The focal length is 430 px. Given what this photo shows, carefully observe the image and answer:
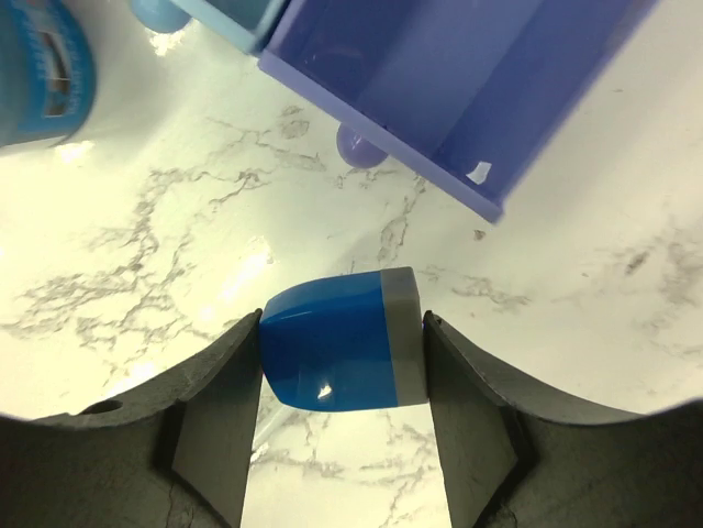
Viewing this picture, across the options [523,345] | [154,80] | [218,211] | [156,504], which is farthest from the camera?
[523,345]

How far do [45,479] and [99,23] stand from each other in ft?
0.57

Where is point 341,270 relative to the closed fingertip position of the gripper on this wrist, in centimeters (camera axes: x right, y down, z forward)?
(-0.2, -1.8, 5.4)

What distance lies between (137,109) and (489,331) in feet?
0.63

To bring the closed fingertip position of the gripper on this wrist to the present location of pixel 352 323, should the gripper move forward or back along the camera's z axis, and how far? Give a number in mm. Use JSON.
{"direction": "back", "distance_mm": 24}

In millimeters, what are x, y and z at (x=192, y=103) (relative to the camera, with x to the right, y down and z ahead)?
(-64, -66, 174)

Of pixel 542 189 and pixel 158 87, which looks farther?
pixel 542 189

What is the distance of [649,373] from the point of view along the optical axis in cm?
23.2

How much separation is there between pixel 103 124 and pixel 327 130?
9.2cm

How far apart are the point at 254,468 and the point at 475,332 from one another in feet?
0.49

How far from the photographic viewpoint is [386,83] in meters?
0.17

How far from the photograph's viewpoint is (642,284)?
0.695ft

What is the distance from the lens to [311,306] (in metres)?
0.13

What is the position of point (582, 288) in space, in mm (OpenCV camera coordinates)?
(116, 12, 212)

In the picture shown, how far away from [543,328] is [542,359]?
0.062 ft

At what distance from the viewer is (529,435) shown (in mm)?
61

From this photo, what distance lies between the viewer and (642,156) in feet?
0.62

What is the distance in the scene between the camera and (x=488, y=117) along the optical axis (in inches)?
6.43

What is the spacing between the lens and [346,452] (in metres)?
0.25

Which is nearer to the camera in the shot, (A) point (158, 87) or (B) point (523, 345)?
(A) point (158, 87)

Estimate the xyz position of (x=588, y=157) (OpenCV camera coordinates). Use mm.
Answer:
(105, -47, 188)

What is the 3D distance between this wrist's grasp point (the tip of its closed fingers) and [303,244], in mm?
61

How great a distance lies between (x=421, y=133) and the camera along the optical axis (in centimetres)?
18.0

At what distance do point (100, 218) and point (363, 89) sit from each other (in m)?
0.13

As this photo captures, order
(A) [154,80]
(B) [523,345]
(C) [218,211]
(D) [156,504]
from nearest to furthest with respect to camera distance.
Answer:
(D) [156,504] < (A) [154,80] < (C) [218,211] < (B) [523,345]

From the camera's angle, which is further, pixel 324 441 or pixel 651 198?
pixel 324 441

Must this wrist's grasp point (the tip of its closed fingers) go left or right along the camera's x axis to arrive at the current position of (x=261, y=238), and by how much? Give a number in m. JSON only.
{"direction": "left", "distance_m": 0.038}
